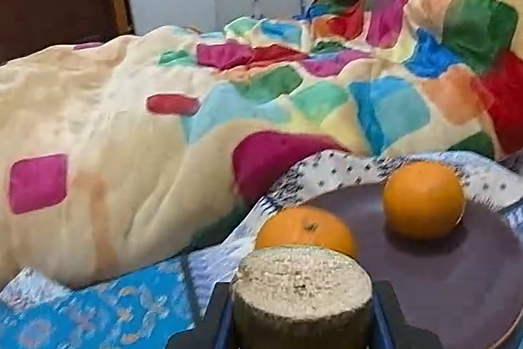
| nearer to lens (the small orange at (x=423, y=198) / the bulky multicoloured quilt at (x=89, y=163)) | The small orange |
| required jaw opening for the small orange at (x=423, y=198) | 0.06 m |
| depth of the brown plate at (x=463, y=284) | 0.29 m |
